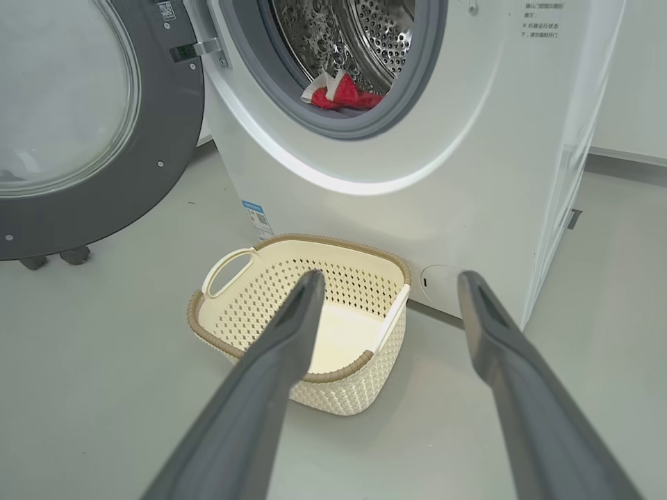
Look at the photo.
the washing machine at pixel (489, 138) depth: 13.4 inches
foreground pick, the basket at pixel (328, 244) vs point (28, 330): the basket at pixel (328, 244)
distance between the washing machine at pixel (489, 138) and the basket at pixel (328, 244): 11.9 inches
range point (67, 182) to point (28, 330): 19.1 inches
